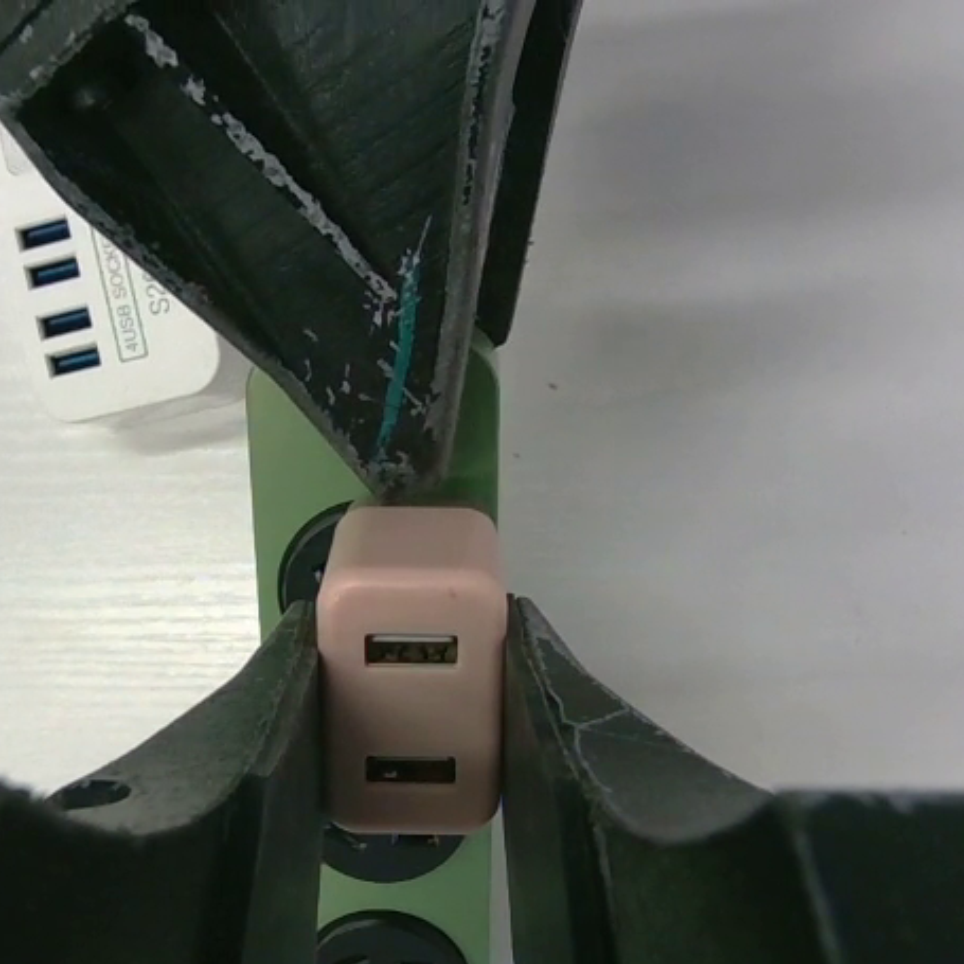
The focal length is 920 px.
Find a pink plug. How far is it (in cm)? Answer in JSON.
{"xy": [414, 679], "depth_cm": 12.3}
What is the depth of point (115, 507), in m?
0.254
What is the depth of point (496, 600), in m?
0.121
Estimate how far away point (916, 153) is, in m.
0.230
